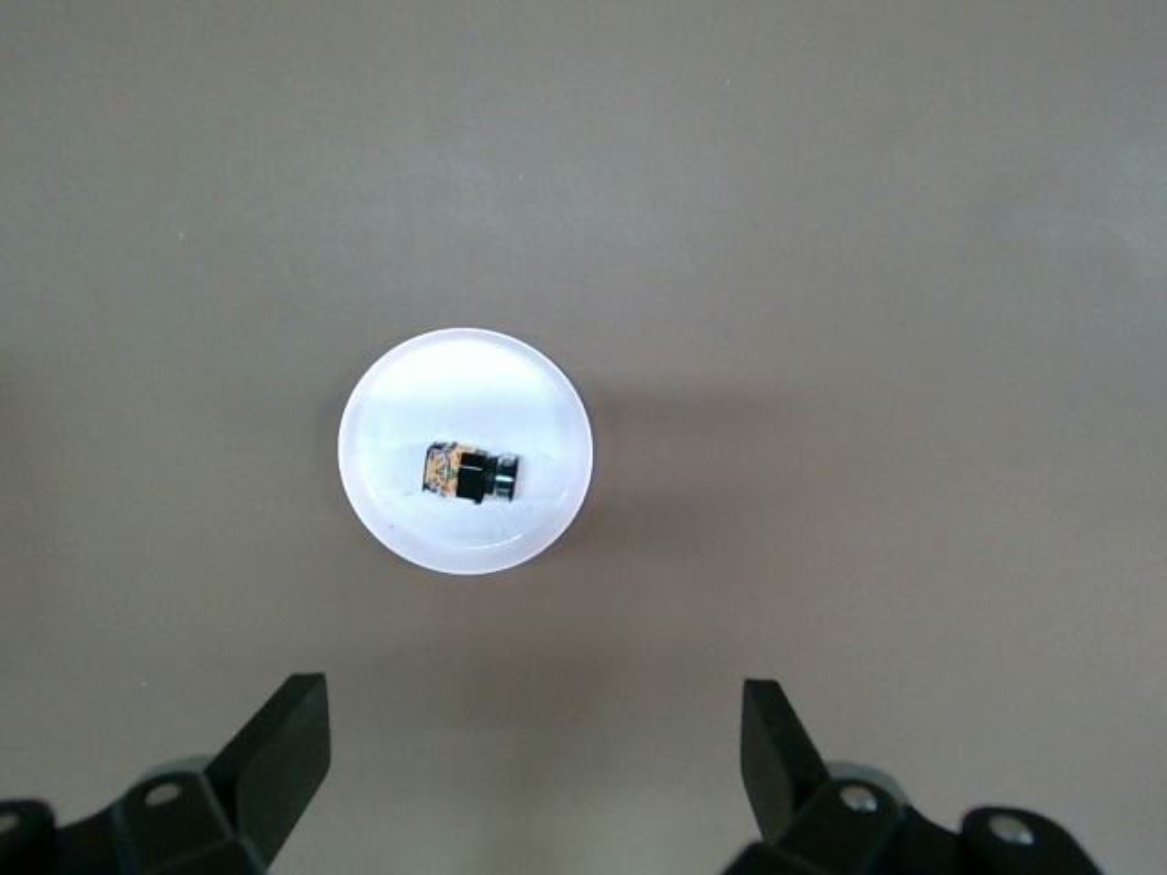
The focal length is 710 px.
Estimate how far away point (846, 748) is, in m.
0.598
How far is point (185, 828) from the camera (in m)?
0.099
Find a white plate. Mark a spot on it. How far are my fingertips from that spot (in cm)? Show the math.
Where the fingertips would meet: pixel (541, 697), depth ≈ 16.4 cm
White plate: pixel (471, 387), depth ≈ 52.0 cm
Forward = object depth - fingertip depth = 52.0 - 16.4 = 35.6 cm
Right of the fingertips ≈ -7.5 cm
Down from the fingertips ≈ -9.9 cm
Total distance = √(forward² + right² + down²) = √(35.6² + (-7.5)² + (-9.9)²) = 37.7 cm
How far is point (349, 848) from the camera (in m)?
0.588
